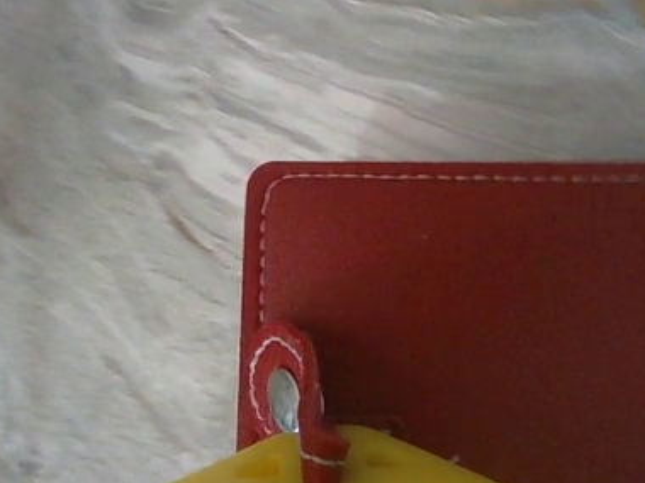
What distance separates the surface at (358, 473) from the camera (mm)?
79
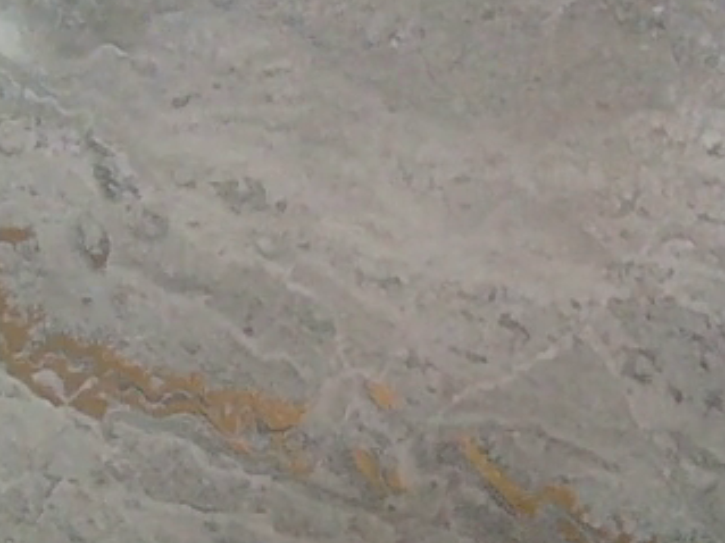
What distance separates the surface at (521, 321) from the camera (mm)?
108
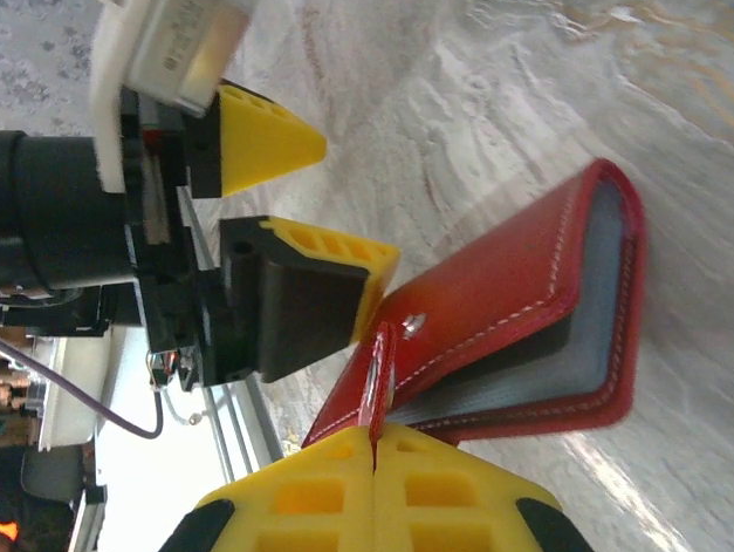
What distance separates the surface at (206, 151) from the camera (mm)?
229
